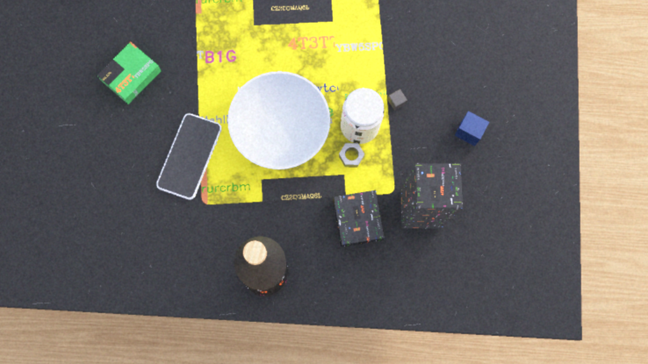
hey which is further back, pixel (152, 101) or pixel (415, 208)

Pixel (152, 101).

Is the block seen at (397, 99) less than 0.85 meters out from the lens?

No.

Is the bottle seen at (262, 266) located more distant from the camera compared to the nut seen at (351, 162)?

No.

For this image, determine the depth of the box seen at (431, 196).

1.17 meters.

please estimate depth for pixel (255, 285)

1.14 meters.

Can you tell how far pixel (213, 5) is from the camera?

1.43 meters.

